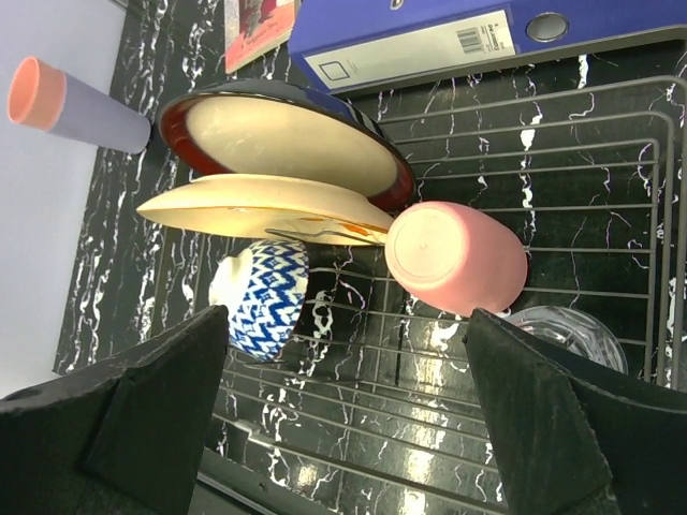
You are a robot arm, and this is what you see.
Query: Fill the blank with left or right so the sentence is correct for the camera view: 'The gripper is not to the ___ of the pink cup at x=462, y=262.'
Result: Right.
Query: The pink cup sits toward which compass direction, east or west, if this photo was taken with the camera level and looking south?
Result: West.
